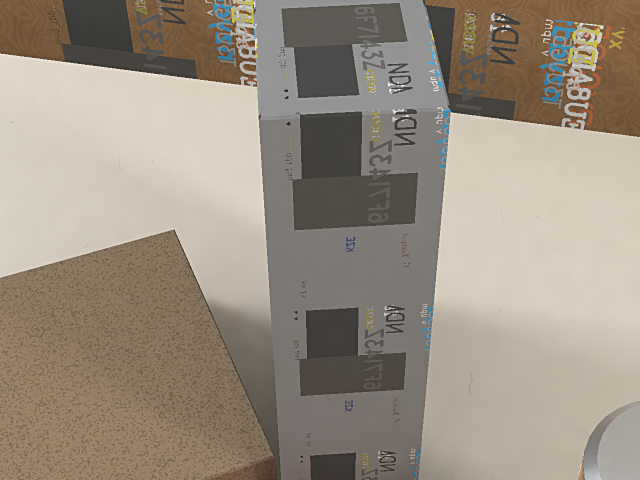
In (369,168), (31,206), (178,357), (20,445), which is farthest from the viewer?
(31,206)

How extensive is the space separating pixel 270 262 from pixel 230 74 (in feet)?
1.384

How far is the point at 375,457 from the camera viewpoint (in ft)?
1.514

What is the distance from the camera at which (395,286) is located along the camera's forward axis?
0.390m

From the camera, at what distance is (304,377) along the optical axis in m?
0.422

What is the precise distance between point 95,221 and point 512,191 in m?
0.239

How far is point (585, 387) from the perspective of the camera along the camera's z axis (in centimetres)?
56.0

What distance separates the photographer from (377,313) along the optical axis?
0.400 m

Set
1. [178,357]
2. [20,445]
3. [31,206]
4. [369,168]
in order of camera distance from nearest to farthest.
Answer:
[369,168], [20,445], [178,357], [31,206]

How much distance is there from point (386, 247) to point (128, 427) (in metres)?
0.170

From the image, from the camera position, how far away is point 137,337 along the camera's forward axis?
1.714ft

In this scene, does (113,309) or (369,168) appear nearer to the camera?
(369,168)

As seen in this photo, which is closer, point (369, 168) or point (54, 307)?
point (369, 168)

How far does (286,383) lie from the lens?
0.424 metres

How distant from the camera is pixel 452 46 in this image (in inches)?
28.50

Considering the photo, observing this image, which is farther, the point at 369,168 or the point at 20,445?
the point at 20,445

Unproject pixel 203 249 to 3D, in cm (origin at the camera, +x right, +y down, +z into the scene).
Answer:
(-6.4, 0.5, 63.1)

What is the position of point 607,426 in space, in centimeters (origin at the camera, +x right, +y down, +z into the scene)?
(9.9, 6.4, 39.5)

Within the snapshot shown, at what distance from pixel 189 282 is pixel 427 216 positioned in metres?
0.205

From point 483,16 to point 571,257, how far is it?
0.171m

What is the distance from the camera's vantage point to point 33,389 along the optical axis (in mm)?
502

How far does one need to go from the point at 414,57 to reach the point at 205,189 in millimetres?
326

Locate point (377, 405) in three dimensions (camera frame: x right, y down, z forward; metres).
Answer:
(0.022, 0.063, 0.437)
